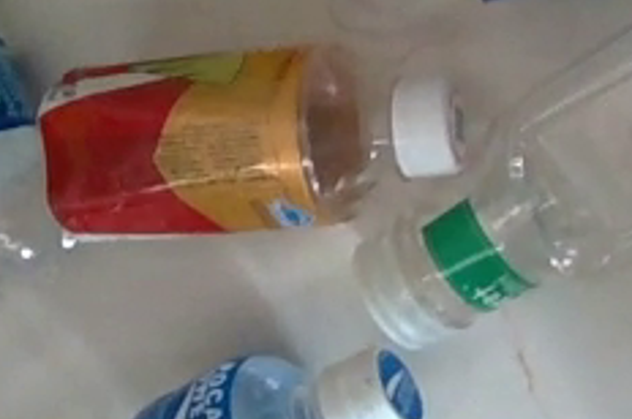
Any bottles in view?
=> Yes
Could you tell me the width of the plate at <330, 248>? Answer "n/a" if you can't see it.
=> n/a
